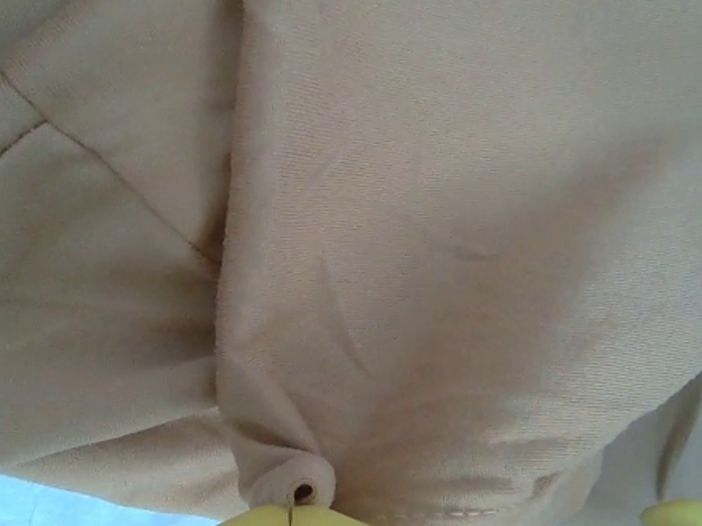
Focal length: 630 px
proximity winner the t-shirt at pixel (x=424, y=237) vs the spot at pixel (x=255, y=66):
The spot at pixel (x=255, y=66)
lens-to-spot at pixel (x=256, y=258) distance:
4.2 inches
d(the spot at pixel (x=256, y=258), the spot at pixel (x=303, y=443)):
1.3 inches
